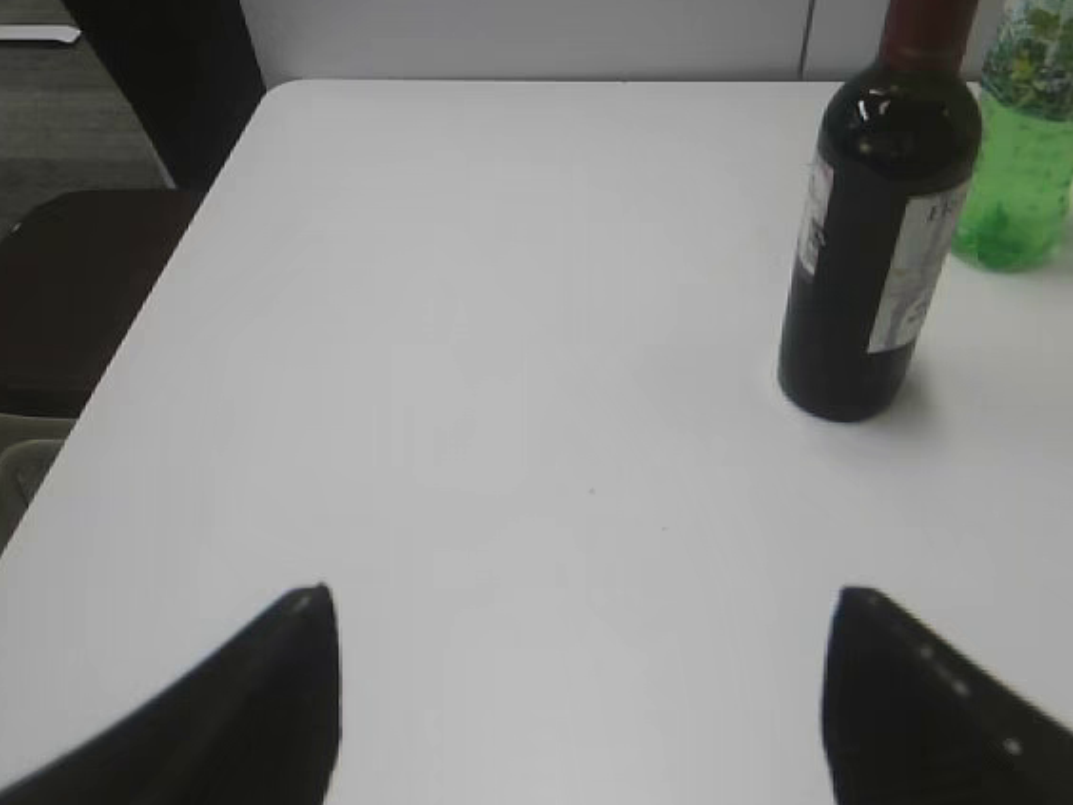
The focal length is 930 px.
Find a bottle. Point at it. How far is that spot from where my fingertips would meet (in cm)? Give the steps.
Where the fingertips would meet: pixel (578, 659), depth ≈ 12.0 cm
Bottle: pixel (900, 136), depth ≈ 33.1 cm
Forward = object depth - fingertip depth = 33.1 - 12.0 = 21.1 cm
Right of the fingertips ≈ 11.7 cm
Down from the fingertips ≈ -12.8 cm
Total distance = √(forward² + right² + down²) = √(21.1² + 11.7² + (-12.8)²) = 27.3 cm
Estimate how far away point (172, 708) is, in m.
0.087
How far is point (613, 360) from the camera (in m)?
0.465
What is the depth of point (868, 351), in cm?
39.6
